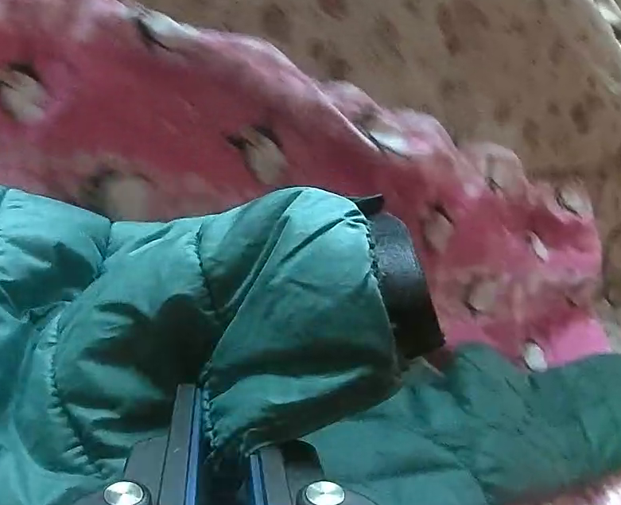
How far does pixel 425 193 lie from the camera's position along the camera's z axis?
0.435m

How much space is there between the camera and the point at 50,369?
11.9cm

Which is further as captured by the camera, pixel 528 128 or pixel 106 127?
pixel 528 128

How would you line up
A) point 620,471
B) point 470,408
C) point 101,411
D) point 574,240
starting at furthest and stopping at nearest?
point 574,240 > point 620,471 > point 470,408 > point 101,411

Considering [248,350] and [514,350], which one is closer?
[248,350]

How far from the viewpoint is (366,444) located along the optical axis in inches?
12.19

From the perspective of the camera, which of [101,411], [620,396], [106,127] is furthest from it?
[620,396]

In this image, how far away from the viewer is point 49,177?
11.86 inches

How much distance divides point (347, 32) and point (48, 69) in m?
0.247

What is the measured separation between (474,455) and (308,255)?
30.9 centimetres

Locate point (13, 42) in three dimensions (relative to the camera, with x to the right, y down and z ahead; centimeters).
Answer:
(-19.7, -15.2, 27.3)

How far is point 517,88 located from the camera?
516 millimetres

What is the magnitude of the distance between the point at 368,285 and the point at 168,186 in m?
0.284

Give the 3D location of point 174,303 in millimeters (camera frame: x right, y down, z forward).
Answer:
(-31, 12, 108)

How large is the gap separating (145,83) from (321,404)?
11.57 inches

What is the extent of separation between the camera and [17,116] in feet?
0.930

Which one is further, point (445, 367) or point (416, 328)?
point (445, 367)

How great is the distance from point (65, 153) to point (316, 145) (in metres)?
0.188

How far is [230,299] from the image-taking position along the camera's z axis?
106 mm

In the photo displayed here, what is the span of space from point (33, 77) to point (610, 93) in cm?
70.0

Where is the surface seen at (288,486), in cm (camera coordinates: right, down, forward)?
(-0.3, 4.0, 7.7)

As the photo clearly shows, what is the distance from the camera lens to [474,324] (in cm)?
50.8

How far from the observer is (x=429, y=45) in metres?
0.443
